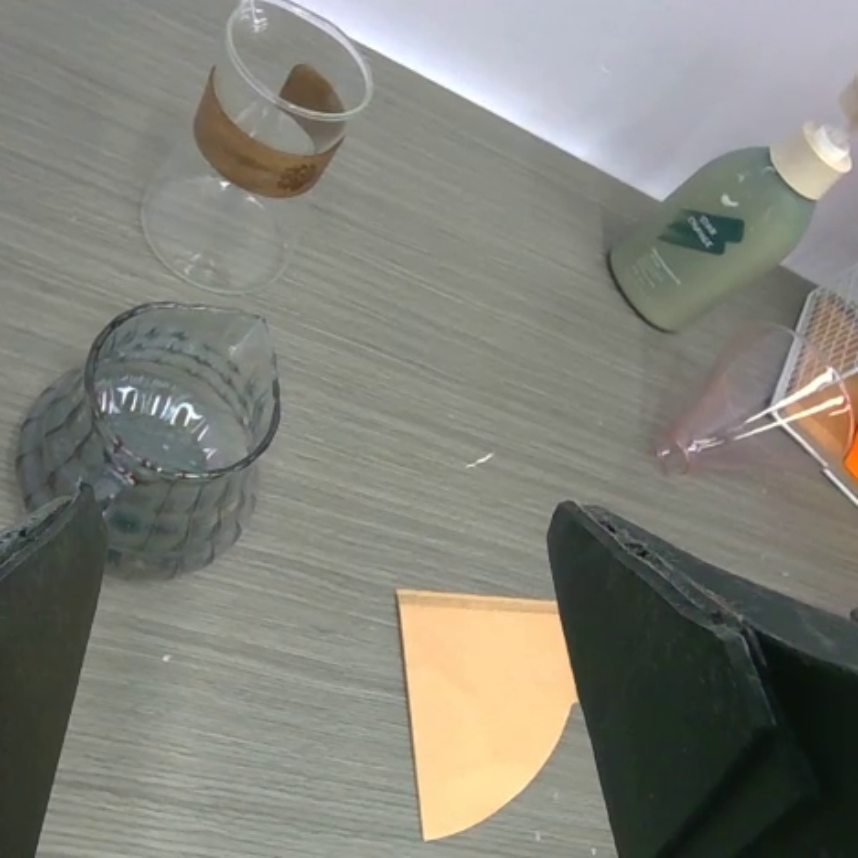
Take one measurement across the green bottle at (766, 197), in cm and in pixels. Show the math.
True span ≈ 7.4 cm
Endpoints: (729, 153), (800, 236)
Span in pixels = sqrt((800 - 729)^2 + (236 - 153)^2) = 109 px
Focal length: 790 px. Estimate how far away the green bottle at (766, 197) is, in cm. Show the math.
Depth = focal length * true span / span in pixels = 790 * 7.4 / 109 = 53.6 cm
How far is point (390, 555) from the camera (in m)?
0.423
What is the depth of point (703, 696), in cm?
8.9
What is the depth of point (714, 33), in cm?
59.5
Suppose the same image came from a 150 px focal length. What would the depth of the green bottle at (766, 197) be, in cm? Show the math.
Depth = focal length * true span / span in pixels = 150 * 7.4 / 109 = 10.2 cm
